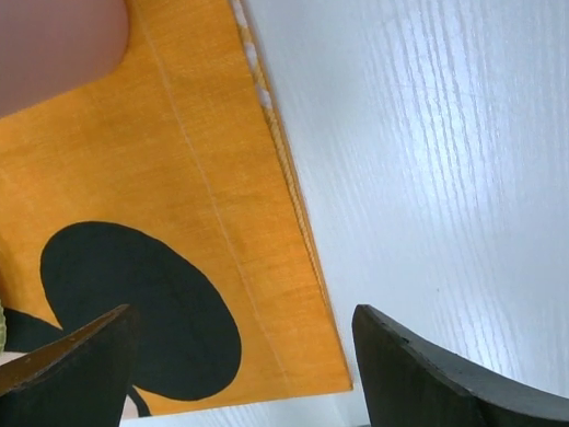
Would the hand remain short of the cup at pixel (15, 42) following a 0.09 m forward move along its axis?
No
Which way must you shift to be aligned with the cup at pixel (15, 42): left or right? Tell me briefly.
Left for the cup at pixel (15, 42).
